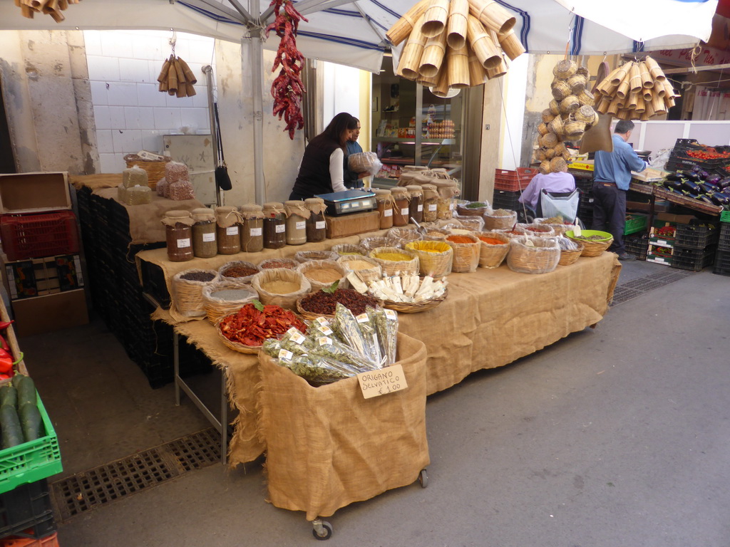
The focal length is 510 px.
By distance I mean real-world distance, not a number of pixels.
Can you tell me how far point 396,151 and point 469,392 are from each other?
6284mm

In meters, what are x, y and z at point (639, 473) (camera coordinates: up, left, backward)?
(-1.07, -1.47, -2.72)

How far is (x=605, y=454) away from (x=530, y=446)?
16.2 inches

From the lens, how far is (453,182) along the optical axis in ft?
15.6

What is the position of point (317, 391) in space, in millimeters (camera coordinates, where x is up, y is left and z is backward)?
(-494, 198, -2127)

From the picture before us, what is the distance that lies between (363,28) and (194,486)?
4.52m

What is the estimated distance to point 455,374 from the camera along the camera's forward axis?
3395 mm

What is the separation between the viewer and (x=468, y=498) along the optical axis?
8.24 feet

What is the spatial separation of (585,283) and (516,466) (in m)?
1.99

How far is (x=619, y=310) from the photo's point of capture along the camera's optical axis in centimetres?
519

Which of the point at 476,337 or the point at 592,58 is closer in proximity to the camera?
the point at 476,337

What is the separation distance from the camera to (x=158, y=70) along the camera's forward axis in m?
5.41

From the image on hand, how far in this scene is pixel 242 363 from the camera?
2426mm

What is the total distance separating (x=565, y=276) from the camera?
395cm

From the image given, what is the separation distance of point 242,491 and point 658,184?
659 cm

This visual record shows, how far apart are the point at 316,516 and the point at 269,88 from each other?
17.0ft

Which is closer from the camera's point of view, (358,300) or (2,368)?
(2,368)

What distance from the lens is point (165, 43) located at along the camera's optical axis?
5.40 metres

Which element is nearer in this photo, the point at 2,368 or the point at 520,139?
the point at 2,368

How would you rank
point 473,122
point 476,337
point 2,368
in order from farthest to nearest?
point 473,122 > point 476,337 > point 2,368

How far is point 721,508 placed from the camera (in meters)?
2.48

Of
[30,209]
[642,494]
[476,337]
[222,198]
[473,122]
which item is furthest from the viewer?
[473,122]

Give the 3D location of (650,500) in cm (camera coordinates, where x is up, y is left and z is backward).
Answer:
(-113, -142, -252)
